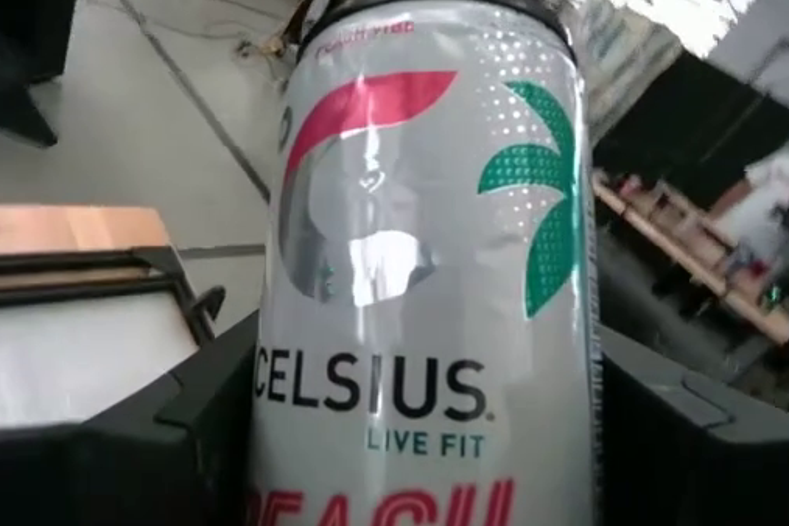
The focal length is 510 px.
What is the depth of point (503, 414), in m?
0.062
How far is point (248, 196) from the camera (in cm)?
248.6
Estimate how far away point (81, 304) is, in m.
0.635
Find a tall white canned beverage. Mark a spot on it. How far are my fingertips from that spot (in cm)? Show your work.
Where the fingertips would meet: pixel (410, 338), depth ≈ 10.9 cm
Tall white canned beverage: pixel (428, 377), depth ≈ 6.2 cm
Ahead = object depth - fingertip depth = 6.2 - 10.9 = -4.7 cm
Right of the fingertips ≈ -0.2 cm
Down from the fingertips ≈ -0.3 cm
Total distance = √(ahead² + right² + down²) = √((-4.7)² + (-0.2)² + (-0.3)²) = 4.7 cm
